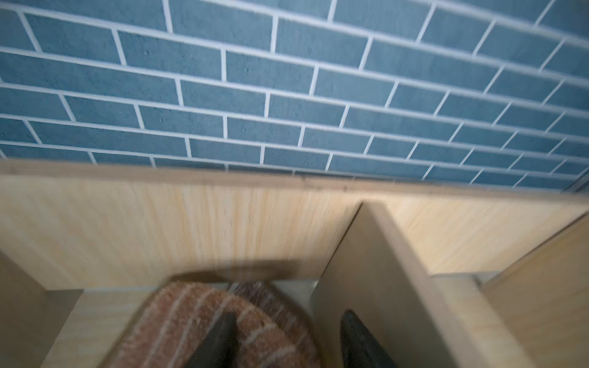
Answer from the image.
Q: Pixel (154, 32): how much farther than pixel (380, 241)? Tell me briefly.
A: Close to 5.7 in.
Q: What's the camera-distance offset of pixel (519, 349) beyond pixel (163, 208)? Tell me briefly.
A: Roughly 2.9 in.
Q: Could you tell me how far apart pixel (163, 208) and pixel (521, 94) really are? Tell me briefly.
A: Roughly 20.8 in.
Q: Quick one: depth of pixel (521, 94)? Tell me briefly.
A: Approximately 13.3 in.
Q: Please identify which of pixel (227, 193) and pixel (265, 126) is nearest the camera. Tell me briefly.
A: Pixel (227, 193), I think.
